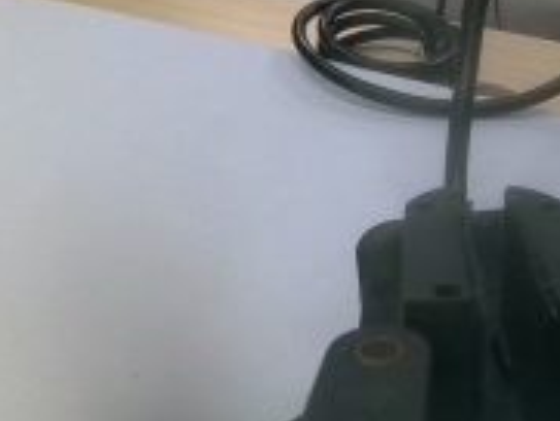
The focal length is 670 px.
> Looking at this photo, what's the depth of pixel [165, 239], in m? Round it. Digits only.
0.24
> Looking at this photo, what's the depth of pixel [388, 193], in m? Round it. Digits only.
0.25
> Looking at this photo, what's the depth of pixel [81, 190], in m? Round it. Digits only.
0.27
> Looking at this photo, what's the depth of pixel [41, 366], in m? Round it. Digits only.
0.21
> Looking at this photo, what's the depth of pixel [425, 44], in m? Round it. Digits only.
0.35
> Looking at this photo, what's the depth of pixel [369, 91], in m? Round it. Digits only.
0.29
